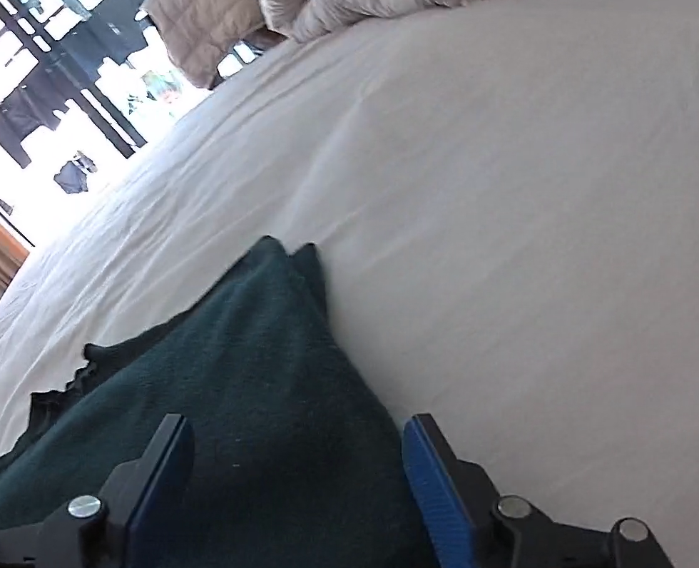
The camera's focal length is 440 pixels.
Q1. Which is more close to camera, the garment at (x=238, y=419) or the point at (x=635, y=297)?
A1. Of the garment at (x=238, y=419) and the point at (x=635, y=297), the one in front from the camera's view is the point at (x=635, y=297).

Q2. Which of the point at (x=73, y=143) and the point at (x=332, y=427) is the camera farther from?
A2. Comparing how far the point at (x=73, y=143) and the point at (x=332, y=427) are from the camera, the farther is the point at (x=73, y=143).

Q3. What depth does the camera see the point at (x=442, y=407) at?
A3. The point at (x=442, y=407) is at a depth of 6.6 inches.

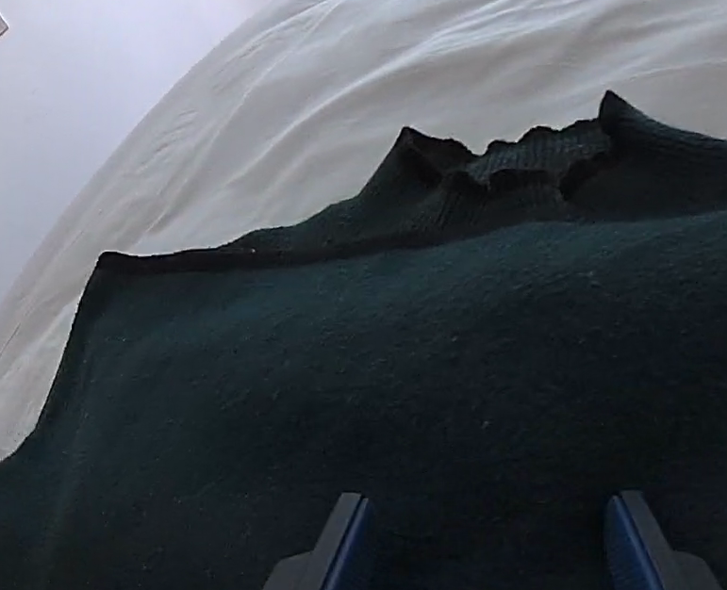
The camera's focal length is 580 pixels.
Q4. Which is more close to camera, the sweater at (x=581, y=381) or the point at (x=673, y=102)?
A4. Of the sweater at (x=581, y=381) and the point at (x=673, y=102), the one in front from the camera's view is the sweater at (x=581, y=381).

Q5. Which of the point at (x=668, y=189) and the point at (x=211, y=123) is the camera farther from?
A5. Comparing how far the point at (x=668, y=189) and the point at (x=211, y=123) are from the camera, the farther is the point at (x=211, y=123).

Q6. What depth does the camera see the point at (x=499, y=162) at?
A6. The point at (x=499, y=162) is at a depth of 8.6 inches.

